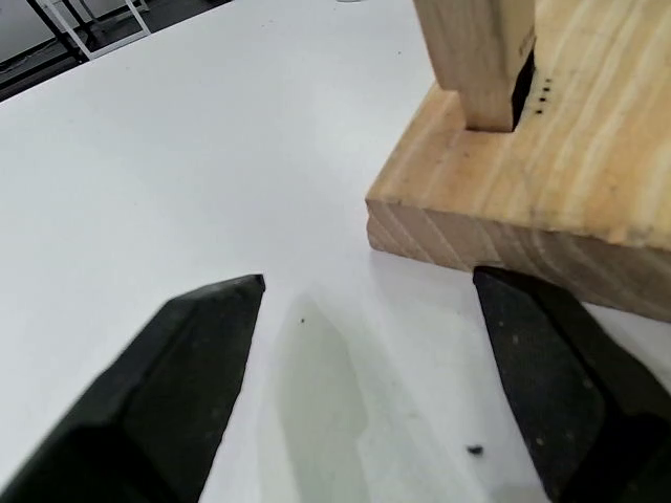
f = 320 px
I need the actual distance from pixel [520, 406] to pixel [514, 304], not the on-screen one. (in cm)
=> 2.5 cm
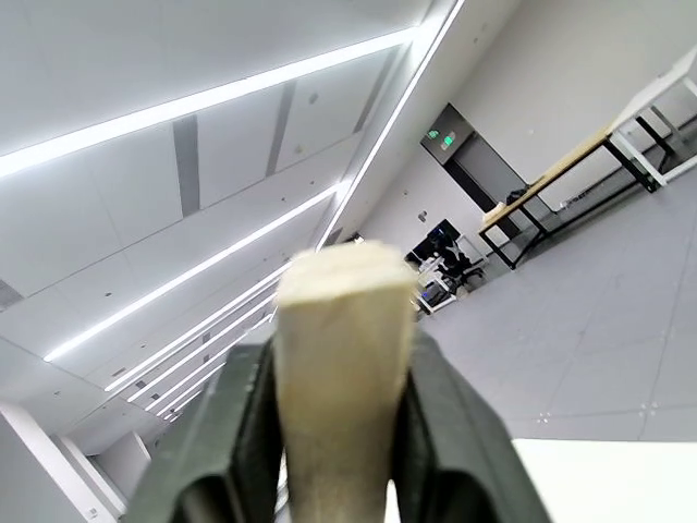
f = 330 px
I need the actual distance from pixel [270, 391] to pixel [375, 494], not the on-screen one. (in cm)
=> 3.4 cm
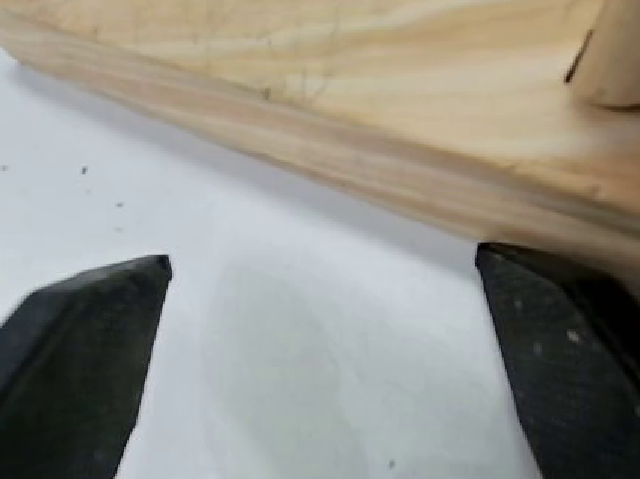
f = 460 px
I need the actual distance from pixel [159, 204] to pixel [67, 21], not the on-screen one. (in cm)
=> 5.7 cm
